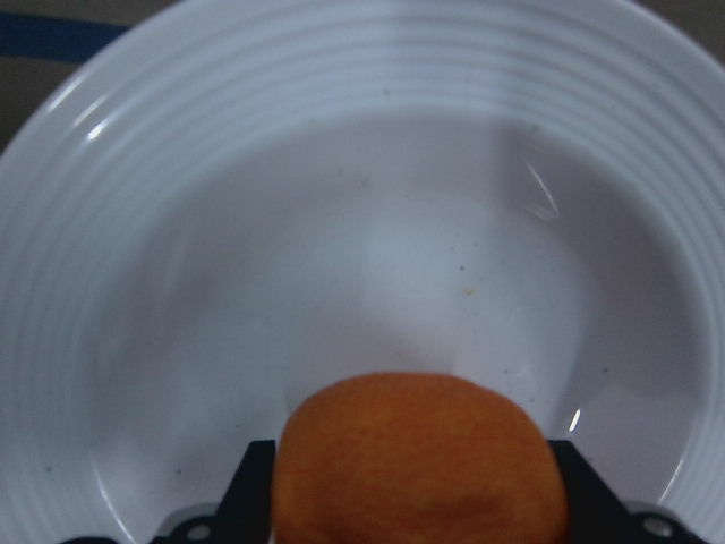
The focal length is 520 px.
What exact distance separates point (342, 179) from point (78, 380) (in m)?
0.08

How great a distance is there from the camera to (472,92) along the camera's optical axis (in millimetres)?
112

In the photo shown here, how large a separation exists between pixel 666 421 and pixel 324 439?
0.10m

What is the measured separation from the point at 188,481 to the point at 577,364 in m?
0.12

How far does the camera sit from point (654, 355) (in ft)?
0.48

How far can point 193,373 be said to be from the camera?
15.1 cm

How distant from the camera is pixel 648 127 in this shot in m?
0.12

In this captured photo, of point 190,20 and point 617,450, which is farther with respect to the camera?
point 617,450

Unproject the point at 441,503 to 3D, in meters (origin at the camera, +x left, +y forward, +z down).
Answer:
(-0.016, 0.112, 0.050)

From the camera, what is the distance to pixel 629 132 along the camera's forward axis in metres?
0.12

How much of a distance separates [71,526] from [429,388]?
0.339 ft

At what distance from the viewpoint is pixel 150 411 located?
0.474ft

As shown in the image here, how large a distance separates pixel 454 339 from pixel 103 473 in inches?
4.14

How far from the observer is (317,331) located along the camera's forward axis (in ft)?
0.51

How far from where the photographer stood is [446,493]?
11.3cm

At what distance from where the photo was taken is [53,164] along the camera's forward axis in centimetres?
10.7

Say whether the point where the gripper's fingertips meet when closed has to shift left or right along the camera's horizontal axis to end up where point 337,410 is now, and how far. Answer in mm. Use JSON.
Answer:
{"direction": "left", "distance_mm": 19}

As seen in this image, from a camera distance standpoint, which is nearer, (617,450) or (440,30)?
(440,30)

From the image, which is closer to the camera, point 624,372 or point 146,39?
point 146,39

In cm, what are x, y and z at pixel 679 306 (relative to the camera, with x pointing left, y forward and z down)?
(-8.1, 13.6, 0.9)

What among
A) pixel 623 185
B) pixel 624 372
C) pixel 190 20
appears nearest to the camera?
pixel 190 20

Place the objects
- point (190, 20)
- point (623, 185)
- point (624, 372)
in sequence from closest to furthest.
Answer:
point (190, 20), point (623, 185), point (624, 372)

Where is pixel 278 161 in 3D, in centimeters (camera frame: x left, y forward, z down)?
(2.0, 12.0, -2.5)

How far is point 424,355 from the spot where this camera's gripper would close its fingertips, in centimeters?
3.3

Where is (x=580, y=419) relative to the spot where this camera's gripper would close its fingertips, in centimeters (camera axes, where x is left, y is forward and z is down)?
(-5.4, 0.1, -1.2)

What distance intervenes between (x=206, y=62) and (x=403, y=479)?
3.81 inches
